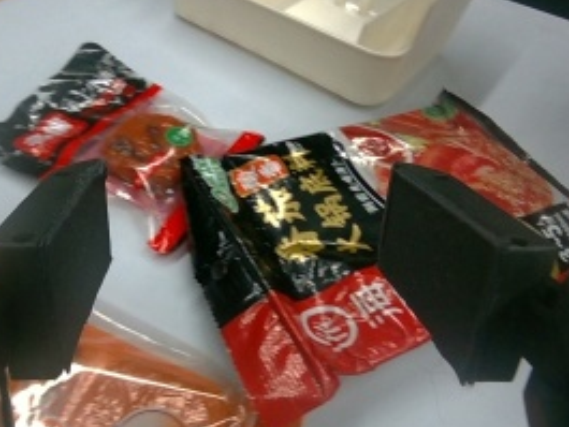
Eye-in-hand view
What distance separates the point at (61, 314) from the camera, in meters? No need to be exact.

about 0.07 meters

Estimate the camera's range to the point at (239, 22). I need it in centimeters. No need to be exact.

about 37 centimeters

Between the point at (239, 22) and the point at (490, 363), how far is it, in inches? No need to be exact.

about 13 inches

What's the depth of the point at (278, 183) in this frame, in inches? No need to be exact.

about 11 inches

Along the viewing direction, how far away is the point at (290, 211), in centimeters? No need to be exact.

about 26 centimeters

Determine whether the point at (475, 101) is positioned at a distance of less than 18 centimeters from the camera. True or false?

false

